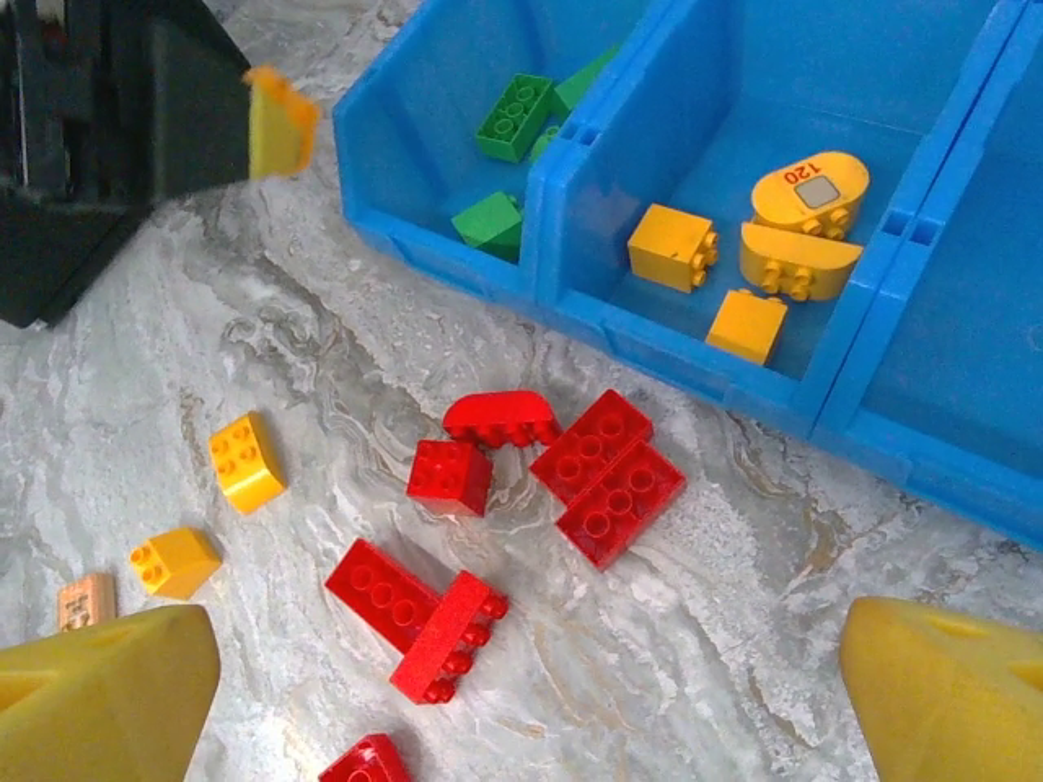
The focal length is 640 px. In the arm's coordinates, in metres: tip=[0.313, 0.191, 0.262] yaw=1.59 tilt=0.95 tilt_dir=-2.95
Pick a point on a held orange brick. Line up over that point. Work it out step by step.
Held orange brick: pixel (305, 123)
Spot straight below the gripper: (652, 695)
Gap right in the image ≈ -0.115 m
Gap up in the image ≈ 0.227 m
Image right, in the arm's axes = (cos(yaw), sin(yaw)) = (cos(1.59), sin(1.59)) = (-0.019, 1.000)
Image up, in the arm's axes = (-sin(yaw), cos(yaw)) = (-1.000, -0.019)
Move = gap right × image right + gap up × image up = -0.115 × (-0.019, 1.000) + 0.227 × (-1.000, -0.019) = (-0.225, -0.119) m
Goal = tip + move = (0.313, 0.191) + (-0.225, -0.119) = (0.088, 0.072) m
Length of the move = √((-0.225)² + (-0.119)²) = 0.255 m
Lined up before the move (within 0.02 m)? 0.255 ≥ 0.02, so no
